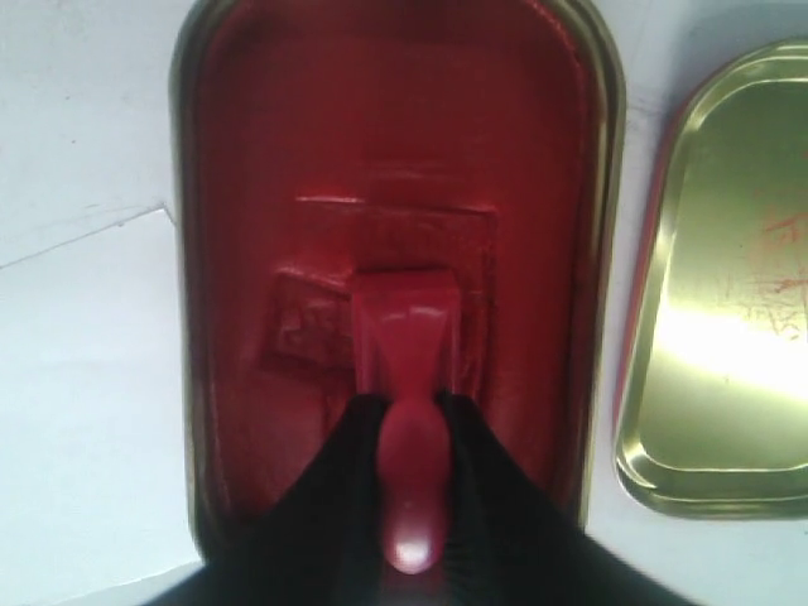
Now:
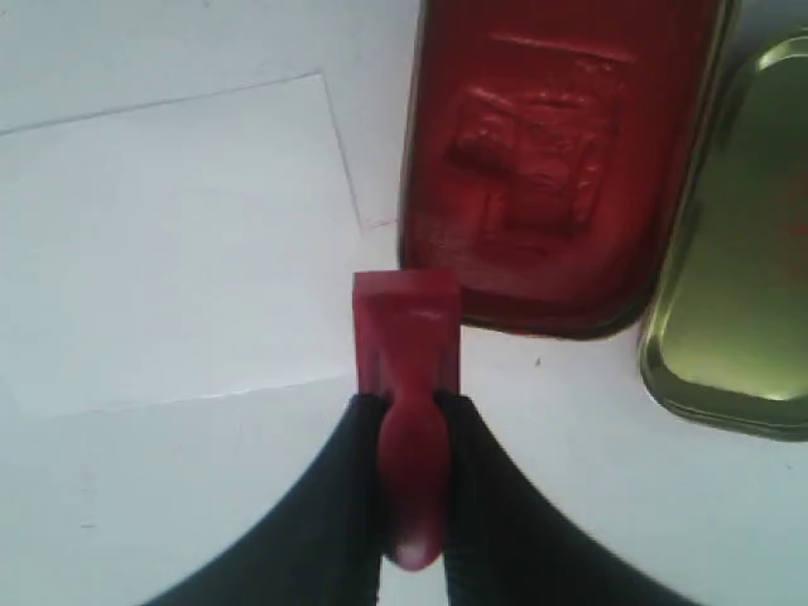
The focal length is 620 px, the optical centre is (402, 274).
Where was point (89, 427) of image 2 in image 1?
out of view
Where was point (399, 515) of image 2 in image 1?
moved
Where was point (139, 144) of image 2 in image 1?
out of view
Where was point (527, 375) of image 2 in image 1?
hidden
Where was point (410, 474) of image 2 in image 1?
moved
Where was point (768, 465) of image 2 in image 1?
[785, 535]
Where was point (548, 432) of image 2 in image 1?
hidden
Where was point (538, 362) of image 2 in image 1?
hidden
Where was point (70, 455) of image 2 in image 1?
out of view
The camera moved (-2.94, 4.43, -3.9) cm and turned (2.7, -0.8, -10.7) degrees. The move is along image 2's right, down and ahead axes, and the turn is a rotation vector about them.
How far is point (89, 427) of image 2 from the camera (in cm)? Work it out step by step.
Match in image 1: out of view, so can't triangulate
Estimated depth ≈ 24.6 cm
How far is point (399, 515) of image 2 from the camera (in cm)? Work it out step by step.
Match in image 1: it moved, so can't triangulate
Estimated depth ≈ 9.4 cm
